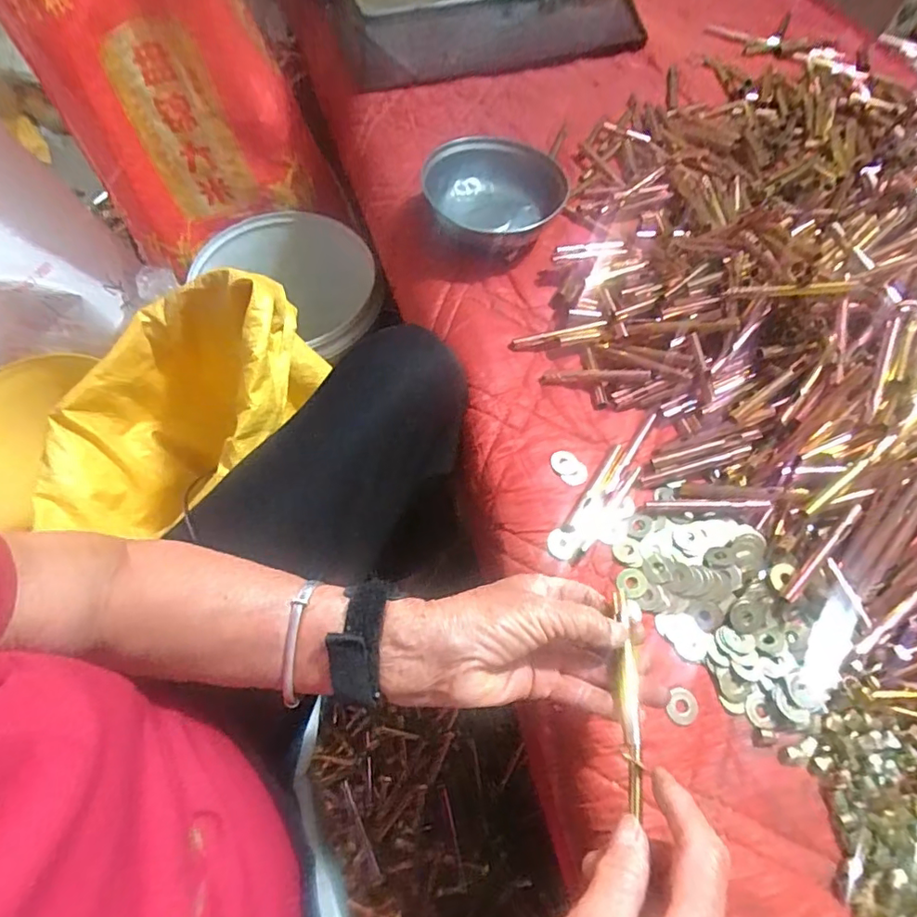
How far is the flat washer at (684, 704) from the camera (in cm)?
35.8
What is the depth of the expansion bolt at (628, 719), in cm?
30.7
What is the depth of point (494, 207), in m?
0.526
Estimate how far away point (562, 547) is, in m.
0.403
